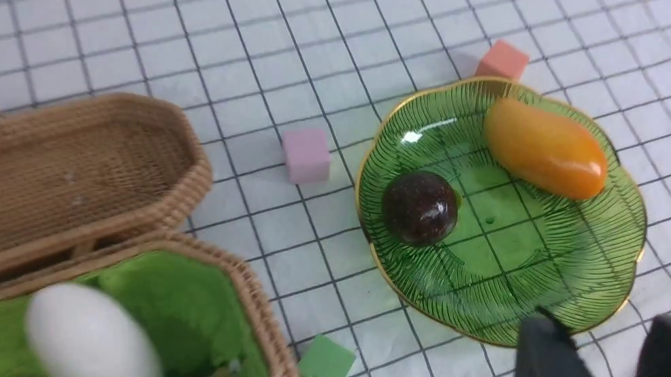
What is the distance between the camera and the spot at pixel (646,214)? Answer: about 0.489 m
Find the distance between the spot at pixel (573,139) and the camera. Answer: about 0.482 m
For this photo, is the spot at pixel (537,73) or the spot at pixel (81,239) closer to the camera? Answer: the spot at pixel (81,239)
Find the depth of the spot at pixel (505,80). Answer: about 0.530 m
